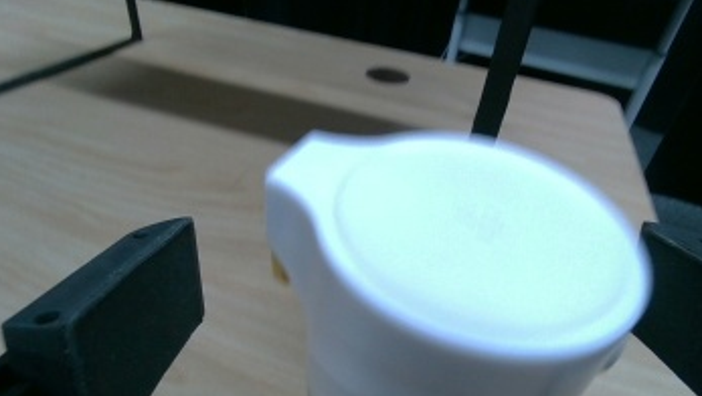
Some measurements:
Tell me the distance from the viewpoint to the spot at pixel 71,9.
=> Around 21.3 inches.
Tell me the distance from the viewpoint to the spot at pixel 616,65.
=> Around 50.9 inches.
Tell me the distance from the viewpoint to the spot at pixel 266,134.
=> Around 13.5 inches.
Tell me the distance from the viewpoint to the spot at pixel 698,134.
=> Around 36.9 inches.
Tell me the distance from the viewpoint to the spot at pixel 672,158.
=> Around 39.3 inches.
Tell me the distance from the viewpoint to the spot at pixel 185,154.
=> Around 12.1 inches.
